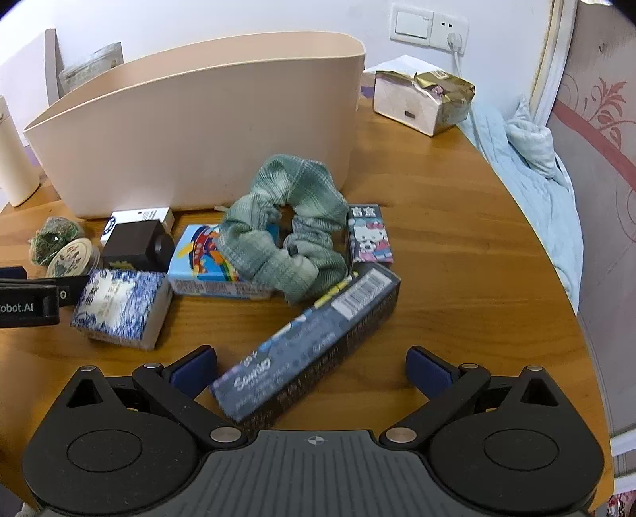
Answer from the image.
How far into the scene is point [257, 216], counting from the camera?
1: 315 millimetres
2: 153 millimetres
2
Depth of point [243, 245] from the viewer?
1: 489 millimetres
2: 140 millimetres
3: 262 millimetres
2
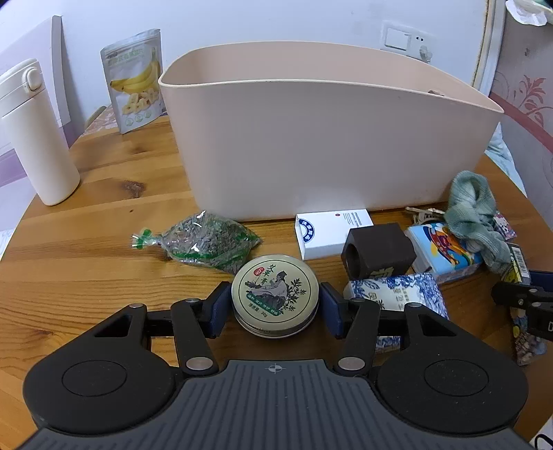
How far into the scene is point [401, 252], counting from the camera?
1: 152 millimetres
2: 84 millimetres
1
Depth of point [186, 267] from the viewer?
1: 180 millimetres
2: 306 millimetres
1
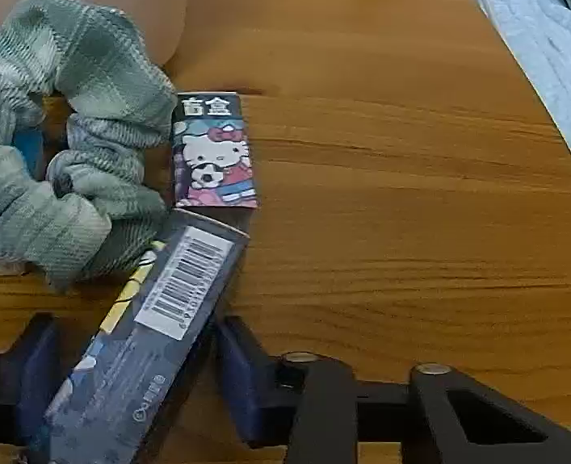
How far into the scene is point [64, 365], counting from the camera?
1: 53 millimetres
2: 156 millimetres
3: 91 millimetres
2
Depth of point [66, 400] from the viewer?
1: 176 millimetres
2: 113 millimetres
2
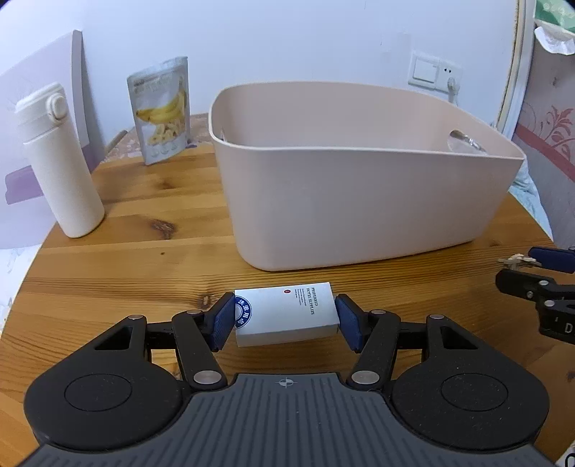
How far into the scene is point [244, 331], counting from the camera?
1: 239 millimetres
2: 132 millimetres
2
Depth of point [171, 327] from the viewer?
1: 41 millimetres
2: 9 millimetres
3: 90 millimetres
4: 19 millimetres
3
